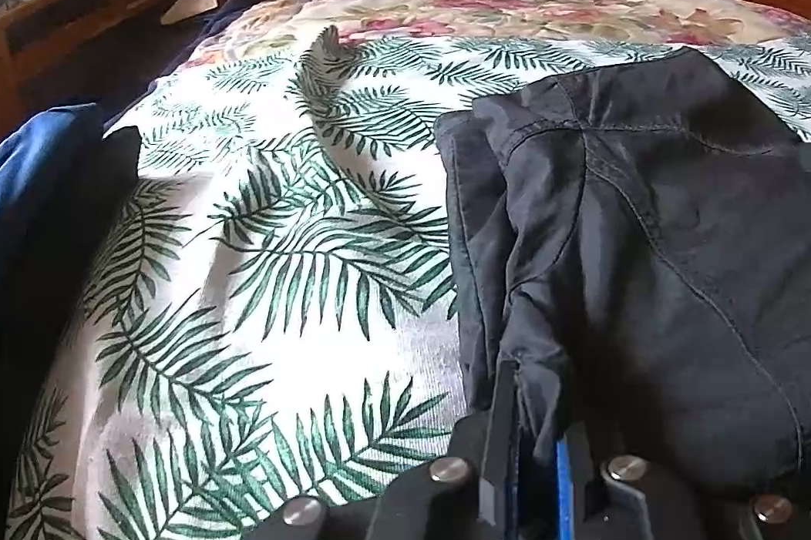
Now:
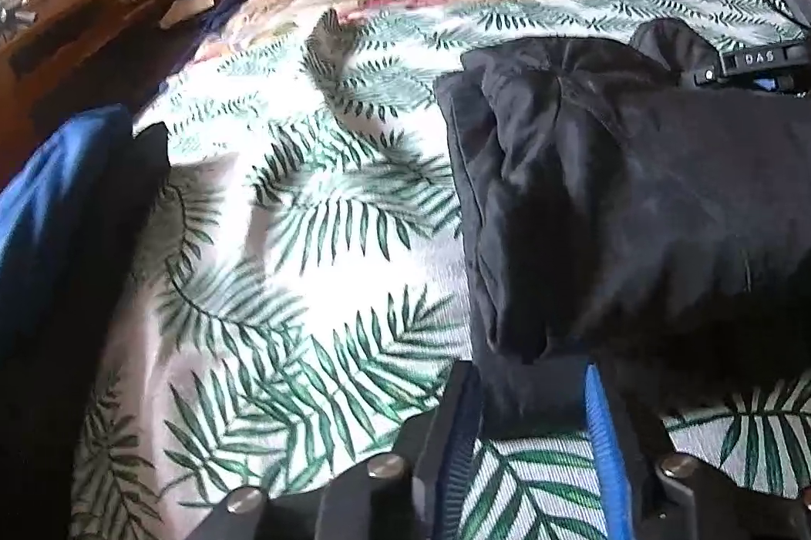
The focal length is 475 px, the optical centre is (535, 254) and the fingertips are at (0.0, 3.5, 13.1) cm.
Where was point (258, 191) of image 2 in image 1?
[226, 225]
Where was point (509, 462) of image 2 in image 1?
out of view
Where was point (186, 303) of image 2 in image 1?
[133, 350]
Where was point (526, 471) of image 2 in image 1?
out of view
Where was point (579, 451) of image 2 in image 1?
out of view
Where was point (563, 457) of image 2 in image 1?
out of view
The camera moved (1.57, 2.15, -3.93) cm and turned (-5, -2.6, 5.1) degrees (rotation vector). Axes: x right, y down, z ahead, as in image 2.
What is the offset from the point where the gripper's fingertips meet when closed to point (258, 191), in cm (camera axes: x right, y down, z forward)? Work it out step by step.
Same point in image 1: (226, 225)
Lens distortion: too large to triangulate
Estimated depth ≈ 28.6 cm
Right of the camera ≈ -19.2 cm
Down from the camera ≈ -4.3 cm
Offset = (right, down, depth) − fingertips = (-19.2, -4.3, 28.6) − (0.0, 3.5, 13.1) = (-19.2, -7.8, 15.5) cm
Between the fingers? no
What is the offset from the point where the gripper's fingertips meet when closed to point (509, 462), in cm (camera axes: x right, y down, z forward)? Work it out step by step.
Same point in image 1: out of view, so can't triangulate
Estimated depth ≈ 16.3 cm
Right of the camera ≈ -1.0 cm
Down from the camera ≈ 7.7 cm
Offset = (right, down, depth) − fingertips = (-1.0, 7.7, 16.3) − (0.0, 3.5, 13.1) = (-1.0, 4.2, 3.2) cm
Between the fingers? no
